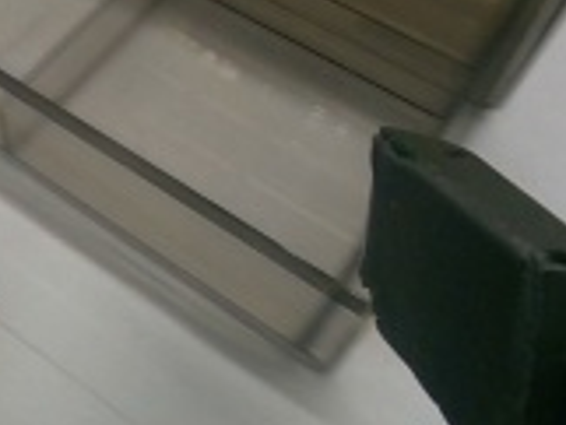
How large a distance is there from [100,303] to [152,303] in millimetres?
10

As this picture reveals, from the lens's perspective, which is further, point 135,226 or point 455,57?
point 455,57

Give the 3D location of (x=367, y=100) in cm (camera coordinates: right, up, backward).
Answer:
(1.9, 2.7, -18.6)

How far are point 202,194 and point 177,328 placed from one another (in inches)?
1.20

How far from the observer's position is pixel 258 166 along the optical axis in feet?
0.561

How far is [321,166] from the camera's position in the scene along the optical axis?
6.87 inches

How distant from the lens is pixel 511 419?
8.2 cm

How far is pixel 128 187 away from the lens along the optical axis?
0.531ft

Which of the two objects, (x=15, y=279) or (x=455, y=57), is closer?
(x=15, y=279)

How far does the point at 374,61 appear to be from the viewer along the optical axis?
192 millimetres

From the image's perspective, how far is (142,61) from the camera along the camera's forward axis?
180 mm

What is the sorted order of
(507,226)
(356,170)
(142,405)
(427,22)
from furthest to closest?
(427,22) > (356,170) > (142,405) > (507,226)

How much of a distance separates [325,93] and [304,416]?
2.99 inches

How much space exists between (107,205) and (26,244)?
0.062ft

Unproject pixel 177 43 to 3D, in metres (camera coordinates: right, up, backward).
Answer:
(-0.026, 0.041, -0.184)

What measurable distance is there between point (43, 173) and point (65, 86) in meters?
0.025

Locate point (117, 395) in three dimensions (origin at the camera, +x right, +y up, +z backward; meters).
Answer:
(-0.030, -0.034, -0.140)

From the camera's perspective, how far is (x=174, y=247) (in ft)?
0.515

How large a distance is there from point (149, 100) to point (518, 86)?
89 millimetres

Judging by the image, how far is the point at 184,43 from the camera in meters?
0.185

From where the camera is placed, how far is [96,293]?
149 mm

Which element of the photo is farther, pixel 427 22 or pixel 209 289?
pixel 427 22

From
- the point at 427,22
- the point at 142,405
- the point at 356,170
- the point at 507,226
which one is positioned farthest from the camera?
the point at 427,22
